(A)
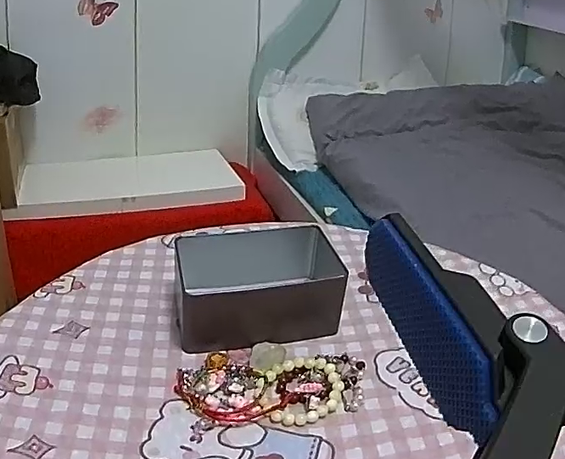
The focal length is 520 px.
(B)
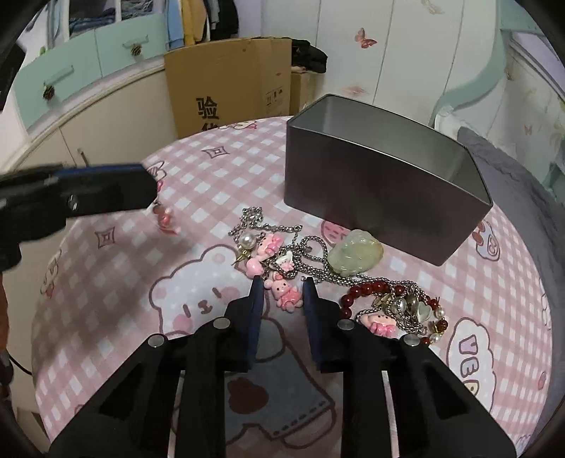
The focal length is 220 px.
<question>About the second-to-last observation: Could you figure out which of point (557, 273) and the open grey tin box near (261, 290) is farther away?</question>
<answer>point (557, 273)</answer>
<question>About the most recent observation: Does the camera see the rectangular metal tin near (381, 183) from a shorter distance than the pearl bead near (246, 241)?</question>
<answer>yes</answer>
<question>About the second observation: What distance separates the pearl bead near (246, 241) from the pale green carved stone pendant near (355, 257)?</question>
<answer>0.2ft</answer>
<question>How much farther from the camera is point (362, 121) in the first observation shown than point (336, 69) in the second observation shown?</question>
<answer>1.6ft</answer>
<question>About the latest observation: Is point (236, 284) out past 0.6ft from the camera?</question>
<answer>no</answer>
